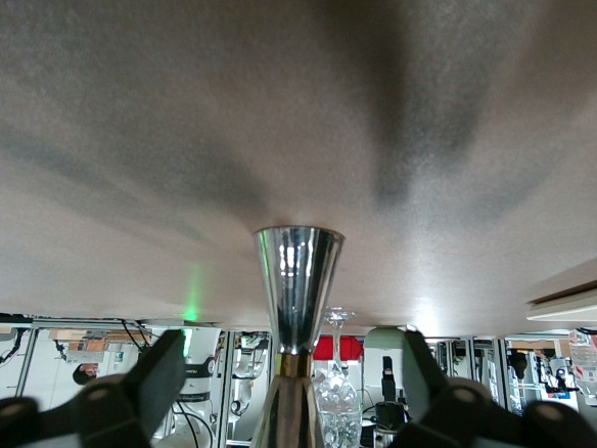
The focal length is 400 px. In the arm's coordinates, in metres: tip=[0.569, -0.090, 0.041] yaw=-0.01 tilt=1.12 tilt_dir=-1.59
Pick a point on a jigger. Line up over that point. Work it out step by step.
Jigger: at (297, 256)
Where the gripper would land: (293, 354)
Error right in the image ≈ 0.002 m
Error up in the image ≈ 0.021 m
Image right, in the arm's axes = (cos(yaw), sin(yaw)) = (cos(-0.01), sin(-0.01)) = (1.000, -0.010)
Image up, in the arm's axes = (-sin(yaw), cos(yaw)) = (0.010, 1.000)
Move = error right · image right + error up · image up = 0.002 · (1.000, -0.010) + 0.021 · (0.010, 1.000) = (0.002, 0.021) m
Target = tip + move = (0.569, -0.090) + (0.002, 0.021) = (0.571, -0.069) m
Length of the move = √(0.002² + 0.021²) = 0.021 m
Lined up already (within 0.02 m)? 0.021 ≥ 0.02, so no
